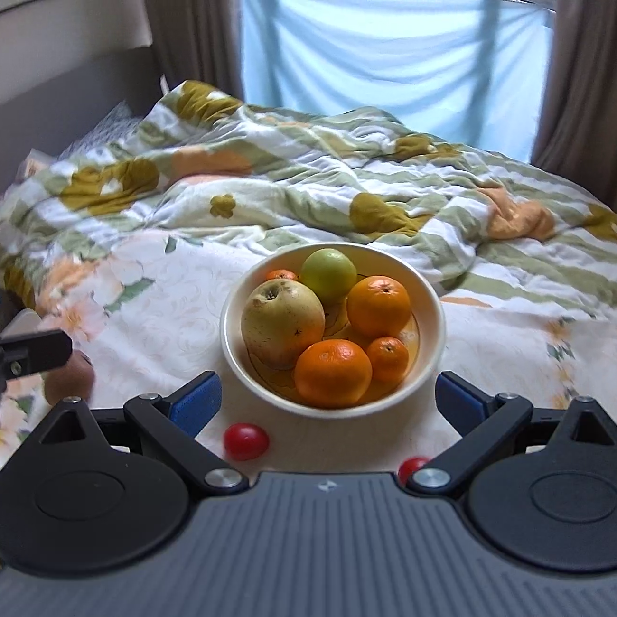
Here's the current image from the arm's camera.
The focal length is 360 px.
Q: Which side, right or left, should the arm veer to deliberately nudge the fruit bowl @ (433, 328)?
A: right
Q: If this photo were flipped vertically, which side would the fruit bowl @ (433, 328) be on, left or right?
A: right
